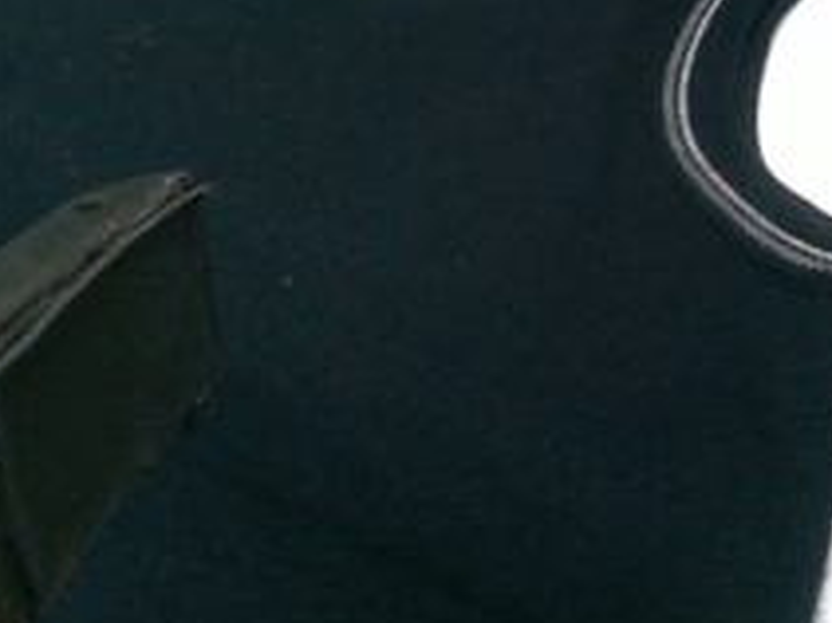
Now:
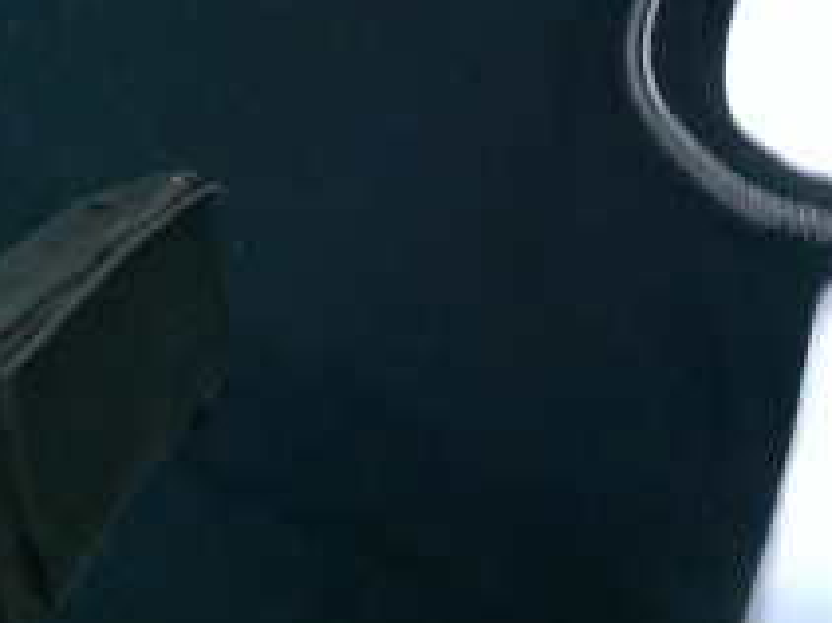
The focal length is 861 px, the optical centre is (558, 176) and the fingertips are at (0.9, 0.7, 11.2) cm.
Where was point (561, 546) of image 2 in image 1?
[621, 577]
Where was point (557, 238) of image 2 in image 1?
[605, 280]
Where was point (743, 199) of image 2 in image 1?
[784, 246]
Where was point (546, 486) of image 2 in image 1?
[603, 519]
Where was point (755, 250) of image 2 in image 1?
[798, 297]
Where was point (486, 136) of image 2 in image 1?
[531, 181]
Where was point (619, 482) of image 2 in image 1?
[676, 516]
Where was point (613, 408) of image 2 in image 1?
[666, 444]
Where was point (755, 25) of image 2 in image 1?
[786, 88]
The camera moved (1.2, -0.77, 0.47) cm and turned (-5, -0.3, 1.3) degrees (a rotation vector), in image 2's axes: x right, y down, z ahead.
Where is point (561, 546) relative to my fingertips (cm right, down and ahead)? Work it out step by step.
Match in image 1: (621, 577)
Lens distortion: small
Without the rotation = (621, 577) rotated by (5, 0.3, -1.3) degrees = (631, 488)
Shift in x = 631 - 561 = 70 px
Pixels from centre = 631 - 558 = 73 px
Depth = (focal length * move right - pixels from centre * move ahead) / shift = (861 * 1.2 - 73 * 0.47) / 70 = (1033.2 - 34.31) / 70 = 998.89 / 70 = 14.3 cm
Right of the camera = (x - centre x) * depth / focal length = (561 - 558) * 14.3 / 861 = 0.0 cm
Down from the camera = (y - centre y) * depth / focal length = (546 - 176) * 14.3 / 861 = 6.1 cm
From the fingertips = (right, down, depth) - fingertips = (0.0, 6.1, 14.3) - (0.9, 0.7, 11.2) = (-0.9, 5.4, 3.1) cm
Is that point where the fingertips would close? no
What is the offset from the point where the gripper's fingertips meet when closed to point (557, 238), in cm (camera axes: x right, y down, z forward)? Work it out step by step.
Match in image 1: (605, 280)
Lens distortion: small
Without the rotation = (605, 280) rotated by (5, 0.3, -1.3) degrees = (611, 203)
Shift in x = 611 - 557 = 54 px
Pixels from centre = 611 - 558 = 53 px
Depth = (focal length * move right - pixels from centre * move ahead) / shift = (861 * 1.2 - 53 * 0.47) / 54 = (1033.2 - 24.91) / 54 = 1008.29 / 54 = 18.7 cm
Right of the camera = (x - centre x) * depth / focal length = (557 - 558) * 18.7 / 861 = 0.0 cm
Down from the camera = (y - centre y) * depth / focal length = (238 - 176) * 18.7 / 861 = 1.3 cm
From the fingertips = (right, down, depth) - fingertips = (0.0, 1.3, 18.7) - (0.9, 0.7, 11.2) = (-0.9, 0.6, 7.5) cm
Is that point where the fingertips would close? no
